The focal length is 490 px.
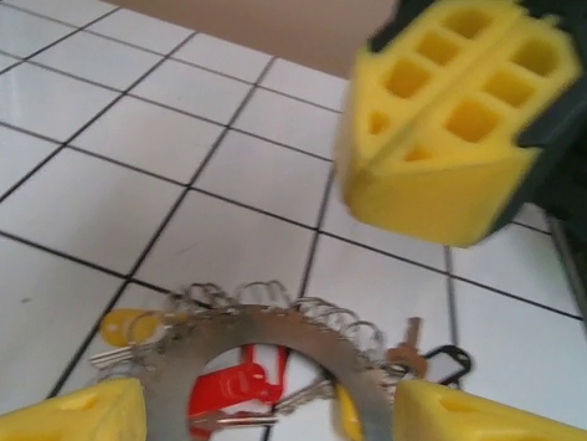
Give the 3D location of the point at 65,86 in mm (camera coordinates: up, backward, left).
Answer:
(118, -419, 201)

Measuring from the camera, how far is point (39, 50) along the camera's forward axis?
45.7 centimetres

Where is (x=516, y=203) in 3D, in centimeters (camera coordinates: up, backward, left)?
(0.4, -12.8, -5.7)

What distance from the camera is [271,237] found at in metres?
0.341

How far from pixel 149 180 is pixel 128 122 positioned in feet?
0.265

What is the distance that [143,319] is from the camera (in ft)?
0.854

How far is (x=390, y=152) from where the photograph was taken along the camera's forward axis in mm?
111

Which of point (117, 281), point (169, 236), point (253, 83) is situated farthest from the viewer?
point (253, 83)

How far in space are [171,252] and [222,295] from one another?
0.045 metres

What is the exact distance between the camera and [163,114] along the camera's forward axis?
1.396 feet

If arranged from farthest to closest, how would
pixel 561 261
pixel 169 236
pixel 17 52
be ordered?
pixel 17 52
pixel 561 261
pixel 169 236

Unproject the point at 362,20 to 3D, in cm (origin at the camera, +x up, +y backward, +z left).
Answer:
(25.2, -62.5, -8.7)

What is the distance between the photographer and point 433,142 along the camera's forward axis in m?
0.111

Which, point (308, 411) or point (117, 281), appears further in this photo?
point (117, 281)

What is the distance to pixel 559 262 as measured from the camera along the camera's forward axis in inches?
16.17

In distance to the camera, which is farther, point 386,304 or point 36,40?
point 36,40

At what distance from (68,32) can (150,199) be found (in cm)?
28.0

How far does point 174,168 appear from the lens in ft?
1.220

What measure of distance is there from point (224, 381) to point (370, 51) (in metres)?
0.170

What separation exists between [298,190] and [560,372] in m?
0.216

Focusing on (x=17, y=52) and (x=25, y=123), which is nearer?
(x=25, y=123)

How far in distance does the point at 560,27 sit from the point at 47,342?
0.801 ft

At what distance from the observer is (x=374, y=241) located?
0.367 m
